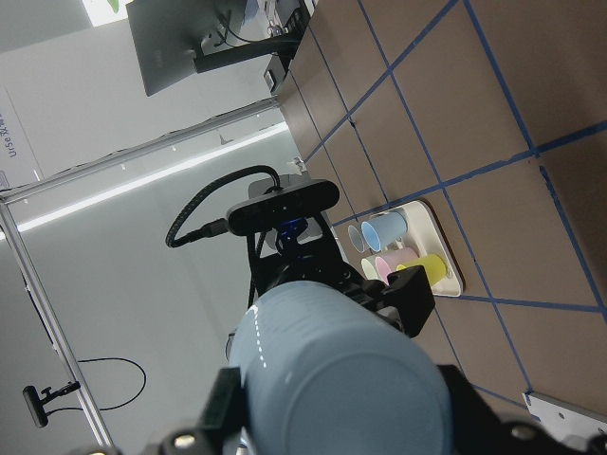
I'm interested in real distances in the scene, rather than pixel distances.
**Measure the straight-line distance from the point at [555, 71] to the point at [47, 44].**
~261 cm

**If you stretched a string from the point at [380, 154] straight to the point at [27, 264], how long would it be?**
~109 cm

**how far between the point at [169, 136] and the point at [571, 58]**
~126 cm

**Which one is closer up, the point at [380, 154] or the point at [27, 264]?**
the point at [380, 154]

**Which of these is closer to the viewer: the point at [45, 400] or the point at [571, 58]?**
the point at [571, 58]

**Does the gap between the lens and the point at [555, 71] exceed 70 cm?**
no

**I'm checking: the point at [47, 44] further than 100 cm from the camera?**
yes

